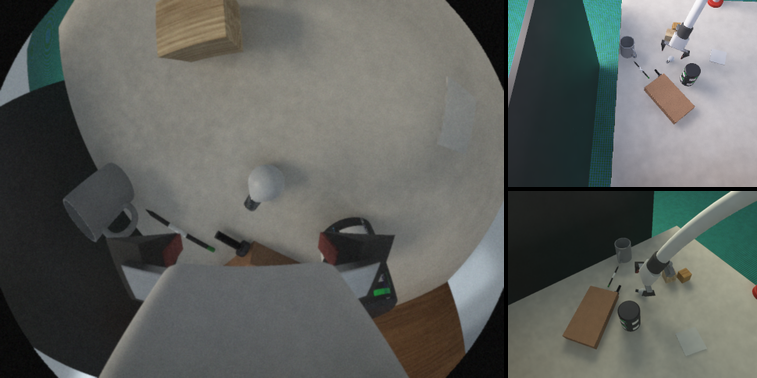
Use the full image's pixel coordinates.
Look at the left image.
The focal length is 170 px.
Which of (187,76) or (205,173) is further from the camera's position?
(205,173)

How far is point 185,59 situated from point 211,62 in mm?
22

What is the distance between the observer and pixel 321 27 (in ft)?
0.26

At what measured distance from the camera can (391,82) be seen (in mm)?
88

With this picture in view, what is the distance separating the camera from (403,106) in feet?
0.31

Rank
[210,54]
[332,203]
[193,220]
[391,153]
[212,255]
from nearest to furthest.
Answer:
[210,54] → [391,153] → [332,203] → [193,220] → [212,255]

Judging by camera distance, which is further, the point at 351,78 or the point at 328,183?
the point at 328,183

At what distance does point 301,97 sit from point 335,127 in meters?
0.04

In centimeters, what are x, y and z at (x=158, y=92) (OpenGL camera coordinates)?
(-9.0, 9.4, -12.6)

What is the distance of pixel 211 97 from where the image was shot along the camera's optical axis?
0.13m

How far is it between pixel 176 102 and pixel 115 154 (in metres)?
0.13

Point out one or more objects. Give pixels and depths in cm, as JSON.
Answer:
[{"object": "cube", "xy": [197, 28], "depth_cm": 6.1}, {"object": "bolt", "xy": [240, 247], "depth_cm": 21.0}, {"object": "mug", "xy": [102, 202], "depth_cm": 15.0}, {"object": "pen", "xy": [181, 231], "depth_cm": 23.0}, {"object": "bulb", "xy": [263, 186], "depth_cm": 13.2}]

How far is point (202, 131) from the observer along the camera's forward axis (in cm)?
14.5

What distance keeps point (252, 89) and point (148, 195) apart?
0.19 metres

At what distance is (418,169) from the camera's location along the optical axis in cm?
12.2

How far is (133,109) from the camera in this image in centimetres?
13.8

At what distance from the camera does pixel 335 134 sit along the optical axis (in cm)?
12.7

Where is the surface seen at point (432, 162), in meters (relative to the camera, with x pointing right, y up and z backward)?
(0.210, 0.031, -0.112)
